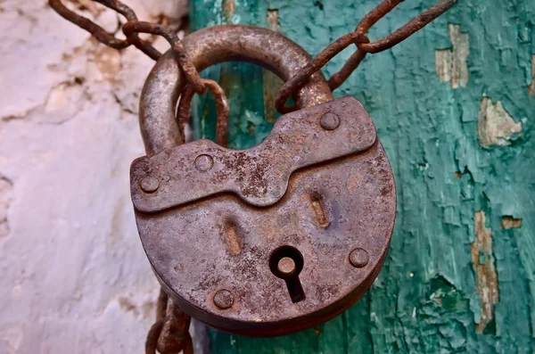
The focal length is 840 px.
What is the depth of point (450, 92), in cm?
34.7
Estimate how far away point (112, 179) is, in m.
0.375
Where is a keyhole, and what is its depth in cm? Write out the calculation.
Position in the image: (289, 270)
Endpoints: (281, 247), (299, 301)
Size in pixels = √((299 − 281)² + (301 − 247)²) = 57 px
Actual size ≈ 2.0 cm
Depth = focal length × actual size / size in pixels = 840 × 2.0 / 57 = 29.5 cm
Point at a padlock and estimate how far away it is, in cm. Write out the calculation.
Position in the image: (261, 199)
Endpoints: (200, 30), (312, 325)
Size in pixels = √((312 − 200)² + (325 − 30)²) = 316 px
Actual size ≈ 11.2 cm
Depth = focal length × actual size / size in pixels = 840 × 11.2 / 316 = 29.8 cm
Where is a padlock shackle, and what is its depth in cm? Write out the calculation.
Position in the image: (210, 55)
Endpoints: (139, 105), (300, 46)
Size in pixels = √((300 − 139)² + (105 − 46)²) = 171 px
Actual size ≈ 6.6 cm
Depth = focal length × actual size / size in pixels = 840 × 6.6 / 171 = 32.4 cm
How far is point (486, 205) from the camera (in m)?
0.335
